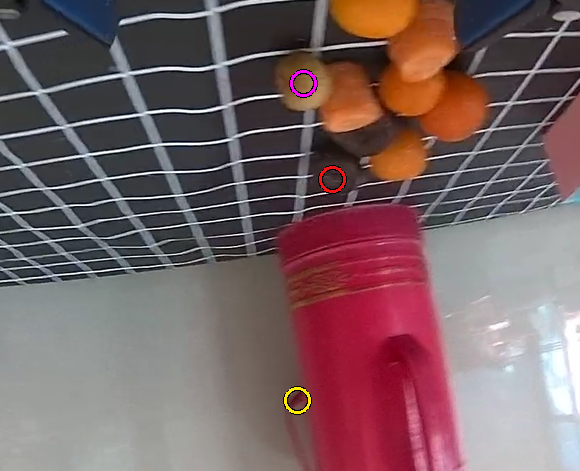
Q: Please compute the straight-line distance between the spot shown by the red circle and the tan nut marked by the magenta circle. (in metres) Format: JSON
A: {"answer_m": 0.115}
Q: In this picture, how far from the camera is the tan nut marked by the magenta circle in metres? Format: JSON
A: {"answer_m": 0.223}
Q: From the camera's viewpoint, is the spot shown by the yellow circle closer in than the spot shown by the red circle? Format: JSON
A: {"answer": false}
